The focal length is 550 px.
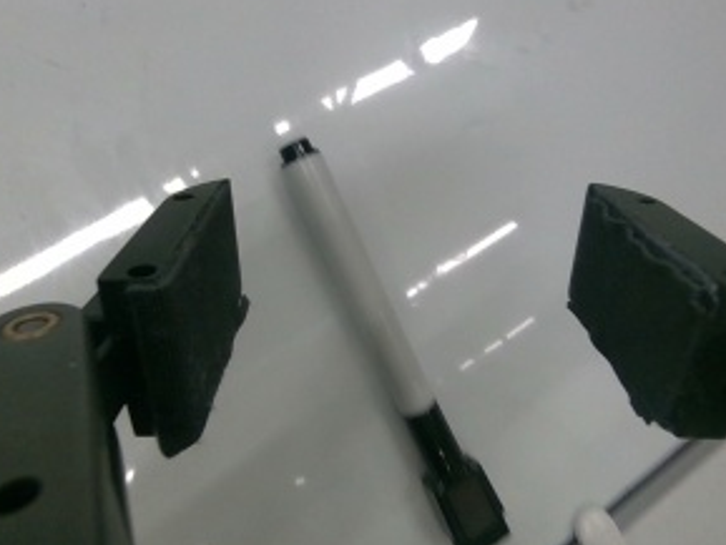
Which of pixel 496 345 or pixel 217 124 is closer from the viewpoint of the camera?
pixel 217 124

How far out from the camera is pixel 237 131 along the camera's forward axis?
0.135m

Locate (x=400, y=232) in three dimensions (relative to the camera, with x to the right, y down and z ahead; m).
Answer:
(0.010, -0.011, 0.148)

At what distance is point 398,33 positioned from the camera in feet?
0.478

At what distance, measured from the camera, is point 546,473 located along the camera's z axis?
6.40 inches

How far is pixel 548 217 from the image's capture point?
16.0 cm

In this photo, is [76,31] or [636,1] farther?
[636,1]

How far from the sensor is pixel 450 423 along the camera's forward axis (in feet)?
0.504

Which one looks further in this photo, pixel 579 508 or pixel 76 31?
pixel 579 508

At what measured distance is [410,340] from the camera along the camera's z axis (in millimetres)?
150

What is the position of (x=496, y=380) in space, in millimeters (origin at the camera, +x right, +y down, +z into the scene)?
(39, 31, 157)

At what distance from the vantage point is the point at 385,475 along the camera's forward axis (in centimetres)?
14.9

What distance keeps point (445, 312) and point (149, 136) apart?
8.8cm

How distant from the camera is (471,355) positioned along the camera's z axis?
0.507 feet

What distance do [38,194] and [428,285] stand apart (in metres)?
0.097

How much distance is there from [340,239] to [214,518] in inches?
3.03

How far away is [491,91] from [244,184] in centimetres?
7.4

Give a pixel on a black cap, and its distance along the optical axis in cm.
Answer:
(465, 501), 14.6 cm
